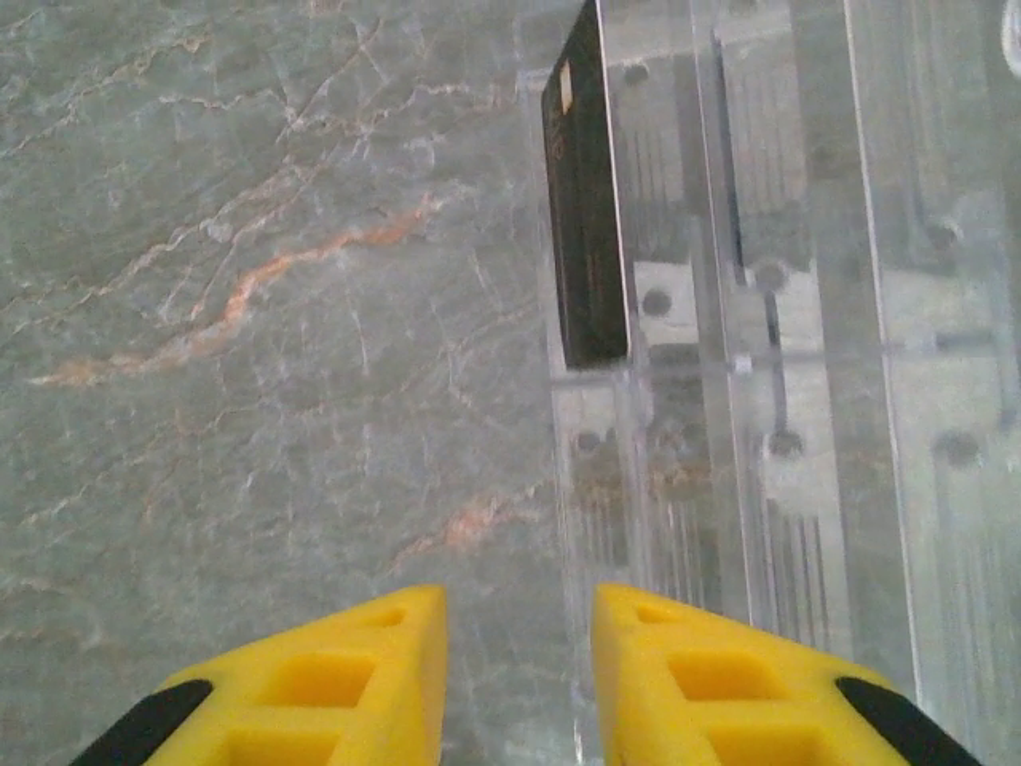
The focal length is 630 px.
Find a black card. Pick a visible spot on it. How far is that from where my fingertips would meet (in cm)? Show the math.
Where the fingertips would meet: at (519, 612), depth: about 9.3 cm
Black card: at (579, 160), depth: about 15.9 cm
Forward = object depth - fingertip depth = 15.9 - 9.3 = 6.6 cm
Right of the fingertips: about 1.6 cm
Down from the fingertips: about -9.1 cm
Straight-line distance = sqrt(forward^2 + right^2 + down^2) = sqrt(6.6^2 + 1.6^2 + (-9.1)^2) = 11.4 cm
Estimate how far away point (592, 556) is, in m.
0.190
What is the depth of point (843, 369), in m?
0.174
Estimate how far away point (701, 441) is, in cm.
18.3
